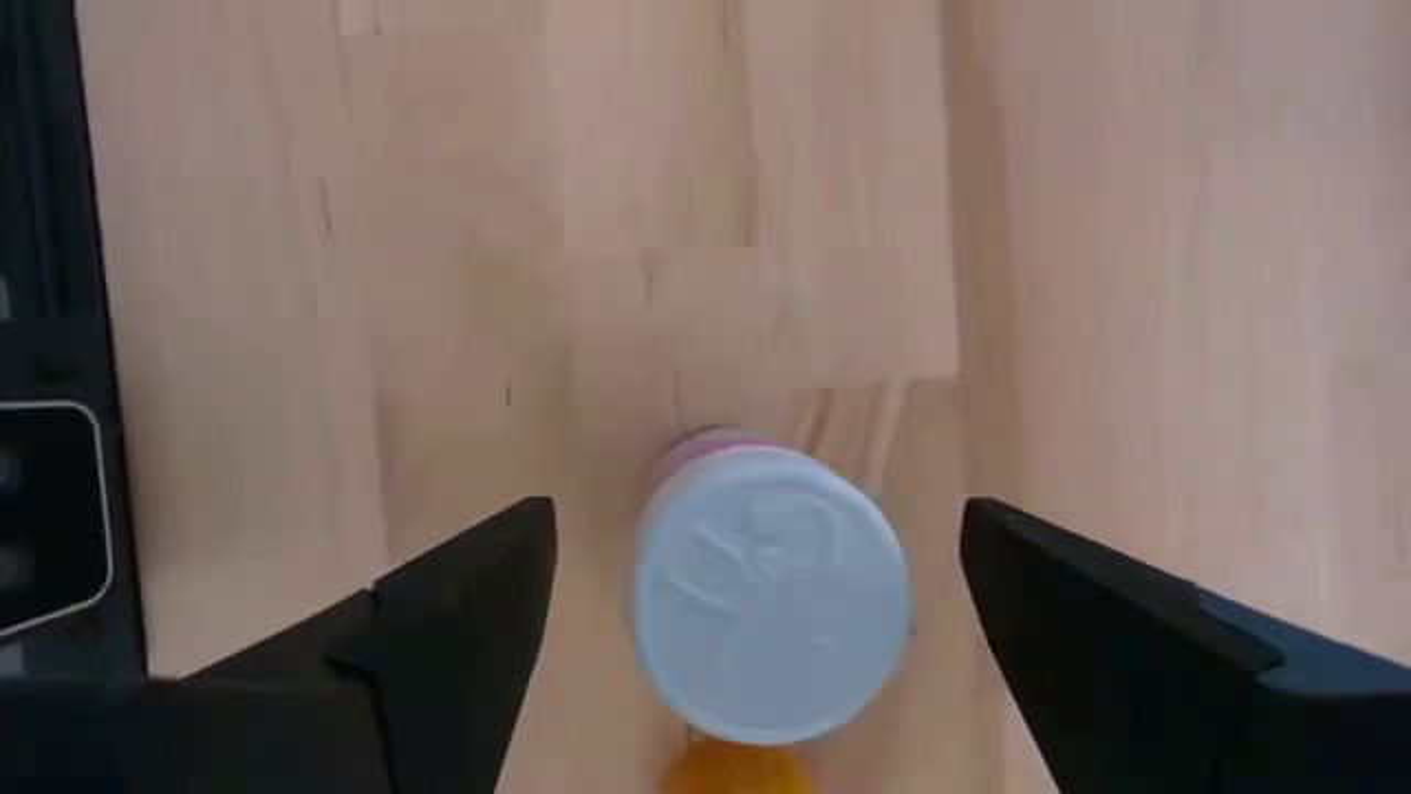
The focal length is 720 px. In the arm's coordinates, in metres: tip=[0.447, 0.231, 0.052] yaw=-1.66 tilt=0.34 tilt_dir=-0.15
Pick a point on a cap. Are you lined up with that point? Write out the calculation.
Cap: at (770, 607)
Spot straight below the gripper: (771, 522)
Offset right in the picture: about -0.002 m
Offset up in the picture: about -0.008 m
Picture right, in the arm's axes = (cos(yaw), sin(yaw)) = (cos(-1.66), sin(-1.66)) = (-0.089, -0.996)
Picture up, in the arm's axes = (-sin(yaw), cos(yaw)) = (0.996, -0.089)
Move = offset right * picture right + offset up * picture up = -0.002 * (-0.089, -0.996) + (-0.008) * (0.996, -0.089) = (-0.008, 0.003) m
Goal = tip + move = (0.447, 0.231) + (-0.008, 0.003) = (0.439, 0.234) m
Distance to move = sqrt((-0.008)^2 + 0.003^2) = 0.009 m
Lined up (within 0.02 m)? 0.009 < 0.02, so yes
